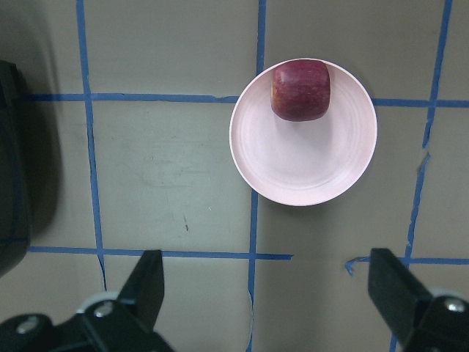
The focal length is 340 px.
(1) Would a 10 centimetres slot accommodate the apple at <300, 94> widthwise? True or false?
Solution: True.
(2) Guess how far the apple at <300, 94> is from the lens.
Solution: Roughly 392 millimetres.
